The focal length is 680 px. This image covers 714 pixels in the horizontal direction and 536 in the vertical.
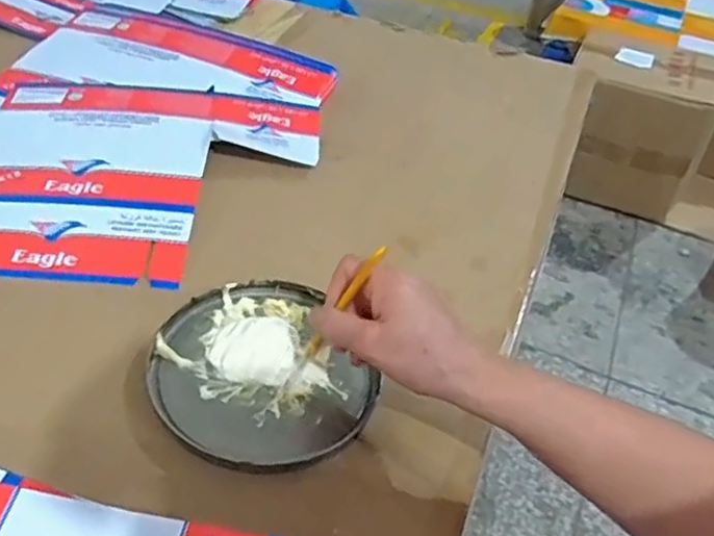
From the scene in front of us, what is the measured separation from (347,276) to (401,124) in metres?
0.373

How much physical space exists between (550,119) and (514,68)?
4.91 inches

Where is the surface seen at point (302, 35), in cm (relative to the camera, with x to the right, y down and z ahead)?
(-7.5, -32.0, 92.5)

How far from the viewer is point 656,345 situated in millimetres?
1643

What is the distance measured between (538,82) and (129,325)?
608mm

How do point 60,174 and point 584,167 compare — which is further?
point 584,167

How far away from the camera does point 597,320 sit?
1684mm

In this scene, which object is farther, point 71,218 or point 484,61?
point 484,61

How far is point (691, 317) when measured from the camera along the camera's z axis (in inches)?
67.87

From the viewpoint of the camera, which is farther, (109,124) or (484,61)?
(484,61)

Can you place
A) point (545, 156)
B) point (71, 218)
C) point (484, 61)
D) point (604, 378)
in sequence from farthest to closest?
point (604, 378), point (484, 61), point (545, 156), point (71, 218)

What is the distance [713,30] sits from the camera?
7.477ft

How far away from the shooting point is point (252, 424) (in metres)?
0.472

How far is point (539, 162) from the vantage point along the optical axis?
2.506 feet

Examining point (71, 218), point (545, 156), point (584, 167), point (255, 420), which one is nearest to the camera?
point (255, 420)

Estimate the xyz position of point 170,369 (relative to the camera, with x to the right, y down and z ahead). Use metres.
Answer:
(-0.137, 0.075, 0.494)

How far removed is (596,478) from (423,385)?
10.7 centimetres

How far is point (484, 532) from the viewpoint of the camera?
1219mm

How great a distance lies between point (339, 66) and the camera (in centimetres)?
84.8

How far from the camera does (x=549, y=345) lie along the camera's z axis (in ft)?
5.249

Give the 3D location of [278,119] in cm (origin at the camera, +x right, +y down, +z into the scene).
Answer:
(-8.7, -16.5, 74.4)

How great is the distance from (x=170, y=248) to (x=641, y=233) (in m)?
1.707

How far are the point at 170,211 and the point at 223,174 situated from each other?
0.082 m
